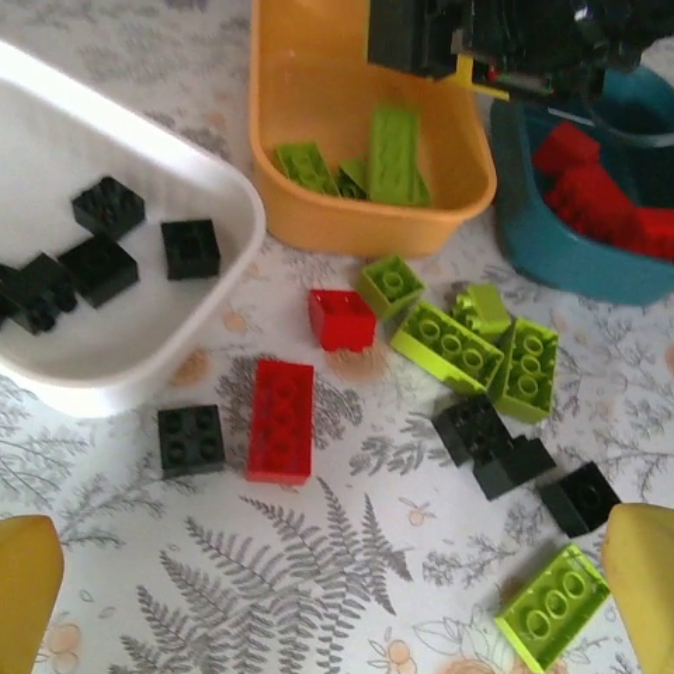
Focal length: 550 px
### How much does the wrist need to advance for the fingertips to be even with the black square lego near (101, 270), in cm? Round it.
About 22 cm

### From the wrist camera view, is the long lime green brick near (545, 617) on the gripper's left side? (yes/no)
No

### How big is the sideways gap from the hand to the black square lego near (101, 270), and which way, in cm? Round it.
Left by 13 cm

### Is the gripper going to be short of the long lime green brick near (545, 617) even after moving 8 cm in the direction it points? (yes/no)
Yes

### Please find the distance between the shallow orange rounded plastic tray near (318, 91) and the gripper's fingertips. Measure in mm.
About 441 mm

